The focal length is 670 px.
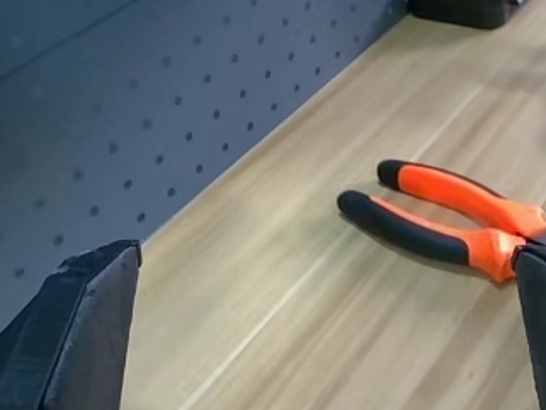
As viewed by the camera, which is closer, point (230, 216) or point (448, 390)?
point (448, 390)

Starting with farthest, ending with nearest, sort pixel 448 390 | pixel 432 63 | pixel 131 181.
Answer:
1. pixel 432 63
2. pixel 131 181
3. pixel 448 390

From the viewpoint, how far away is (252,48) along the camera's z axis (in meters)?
0.391

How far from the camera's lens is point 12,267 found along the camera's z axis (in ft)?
1.026

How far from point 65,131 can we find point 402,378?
188mm

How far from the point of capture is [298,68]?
42.9 cm

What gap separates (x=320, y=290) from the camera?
331mm

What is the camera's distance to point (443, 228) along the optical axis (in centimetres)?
32.9

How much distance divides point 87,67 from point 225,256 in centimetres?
11.9

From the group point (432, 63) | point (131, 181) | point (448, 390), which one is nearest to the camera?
point (448, 390)

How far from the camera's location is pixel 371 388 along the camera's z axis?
0.283 meters

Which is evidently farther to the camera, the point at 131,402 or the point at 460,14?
the point at 460,14

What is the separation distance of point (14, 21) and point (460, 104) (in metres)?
0.269

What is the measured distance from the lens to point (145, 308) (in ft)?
1.122

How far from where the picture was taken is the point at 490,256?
31.3cm

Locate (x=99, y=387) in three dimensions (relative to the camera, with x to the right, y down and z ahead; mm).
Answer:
(-27, 28, 103)

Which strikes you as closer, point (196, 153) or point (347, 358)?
point (347, 358)

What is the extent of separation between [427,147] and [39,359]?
1.117 ft

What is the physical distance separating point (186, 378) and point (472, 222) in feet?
0.546

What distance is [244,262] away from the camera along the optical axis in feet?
1.165

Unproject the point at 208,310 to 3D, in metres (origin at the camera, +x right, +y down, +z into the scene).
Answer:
(-0.032, 0.053, 0.334)

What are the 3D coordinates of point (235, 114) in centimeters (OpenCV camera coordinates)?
(-2.2, -5.3, 39.8)

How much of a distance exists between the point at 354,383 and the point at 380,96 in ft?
0.737
